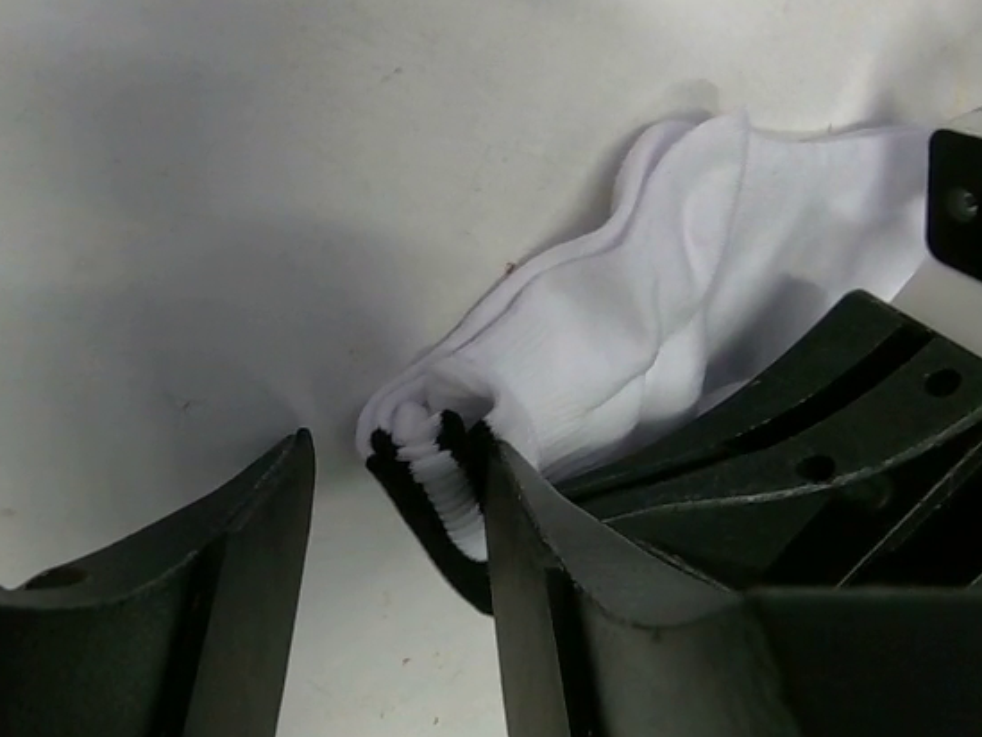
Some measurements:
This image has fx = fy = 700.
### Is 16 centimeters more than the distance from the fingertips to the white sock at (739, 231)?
Yes

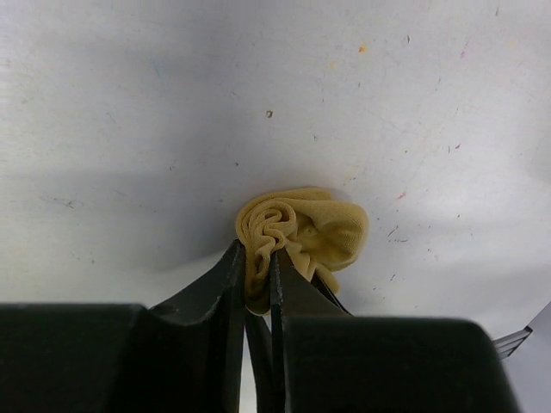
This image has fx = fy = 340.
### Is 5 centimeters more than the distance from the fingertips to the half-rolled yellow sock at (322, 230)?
Yes

